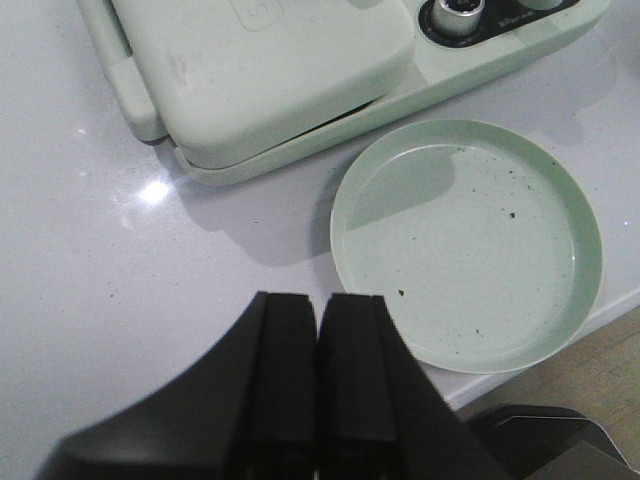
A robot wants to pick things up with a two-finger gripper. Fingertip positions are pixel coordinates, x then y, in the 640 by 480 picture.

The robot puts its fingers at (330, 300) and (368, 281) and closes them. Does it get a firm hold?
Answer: Yes

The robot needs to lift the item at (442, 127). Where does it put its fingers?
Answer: [[463, 168], [501, 112]]

